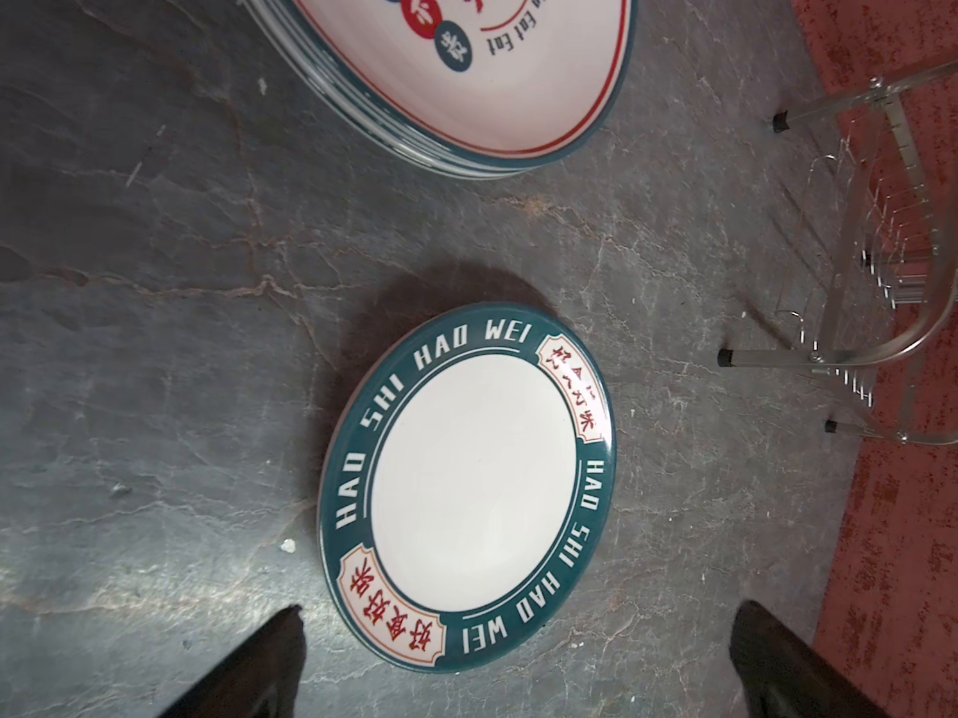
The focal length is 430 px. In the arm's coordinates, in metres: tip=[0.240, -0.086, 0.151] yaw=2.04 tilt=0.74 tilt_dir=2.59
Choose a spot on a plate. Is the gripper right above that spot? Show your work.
Plate: at (466, 490)
Going straight down, the gripper lands at: (352, 481)
Gap right in the image ≈ 0.067 m
Gap up in the image ≈ -0.023 m
Image right, in the arm's axes = (cos(yaw), sin(yaw)) = (cos(2.04), sin(2.04)) = (-0.452, 0.892)
Image up, in the arm's axes = (-sin(yaw), cos(yaw)) = (-0.892, -0.452)
Move = gap right × image right + gap up × image up = 0.067 × (-0.452, 0.892) + (-0.023) × (-0.892, -0.452) = (-0.010, 0.070) m
New position = tip + move = (0.240, -0.086) + (-0.010, 0.070) = (0.230, -0.016) m
Distance to move = √((-0.010)² + 0.070²) = 0.071 m
Lined up (within 0.02 m)? 0.071 ≥ 0.02, so no
